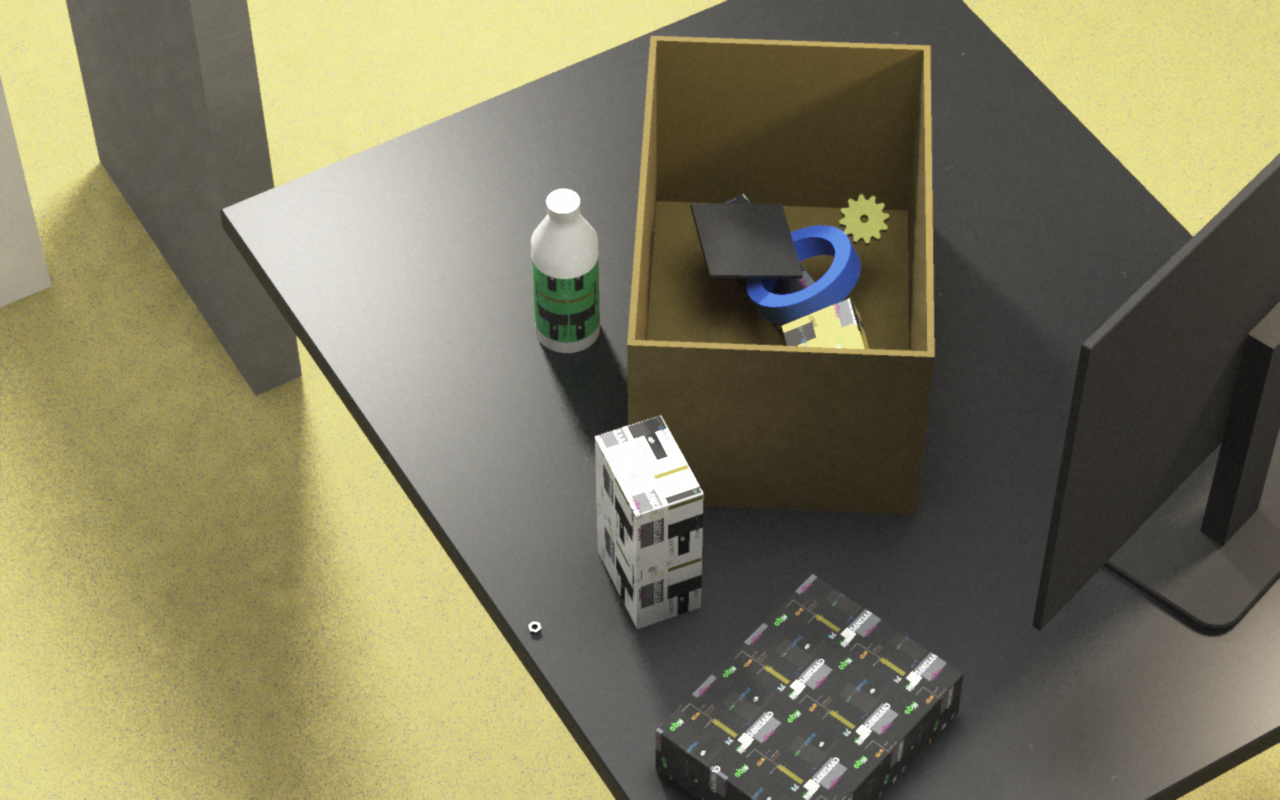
Along the viewing direction, how far away is the box seen at column 649, row 521?
Answer:
2.42 m
how far away is the gear seen at column 866, row 211 from the camera in this shot
Answer:
2.69 m
What distance is the bottle seen at column 565, row 276 from the camera at?
Answer:
2.65 m
Say the depth of the surface at column 716, row 427.
Answer:
2.53 m
